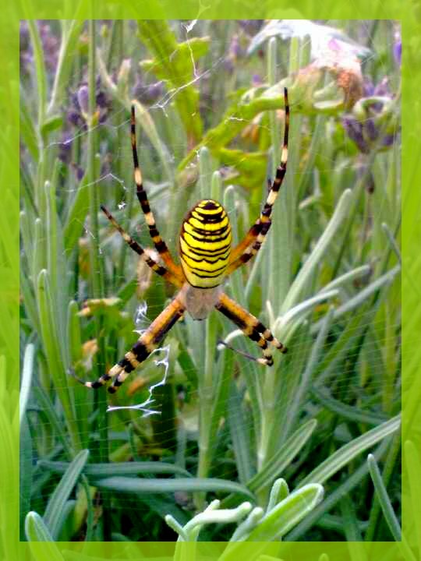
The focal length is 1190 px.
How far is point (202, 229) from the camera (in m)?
0.158
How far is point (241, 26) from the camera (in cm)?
21.8
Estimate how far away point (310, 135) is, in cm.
19.6
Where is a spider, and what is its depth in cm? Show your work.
Pixel: (199, 268)
Opposite edges: (112, 392), (285, 88)
Apparent size = sqrt((285 - 112)**2 + (392 - 88)**2) = 350 px
True size ~ 5.2 cm
Distance from the camera = focal length * true size / apparent size = 1190 * 5.2 / 350 = 17.7 cm
